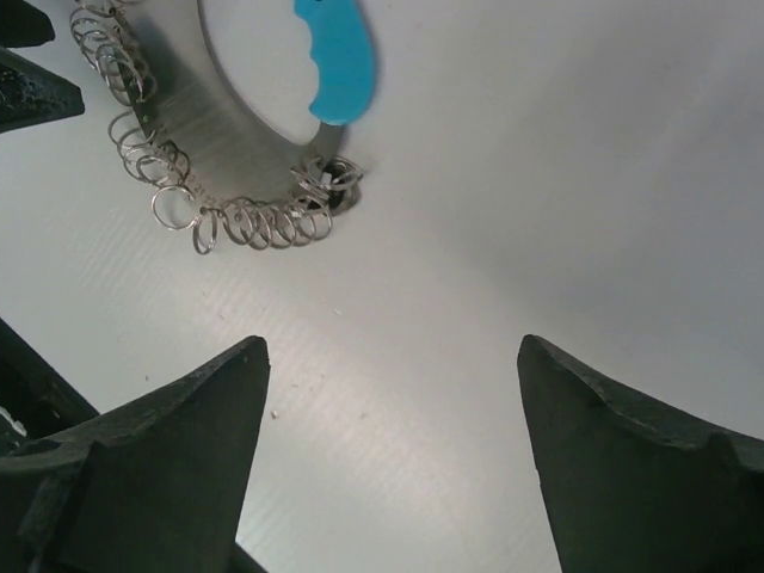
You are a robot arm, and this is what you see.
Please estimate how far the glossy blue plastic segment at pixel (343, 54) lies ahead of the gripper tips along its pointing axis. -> 14.9 centimetres or so.
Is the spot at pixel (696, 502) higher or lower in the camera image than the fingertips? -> The spot at pixel (696, 502) is lower in the camera image.
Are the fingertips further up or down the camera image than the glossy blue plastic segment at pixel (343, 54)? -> The fingertips are further down in the camera image.
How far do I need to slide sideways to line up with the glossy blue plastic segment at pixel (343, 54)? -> 2.2 centimetres left, roughly.
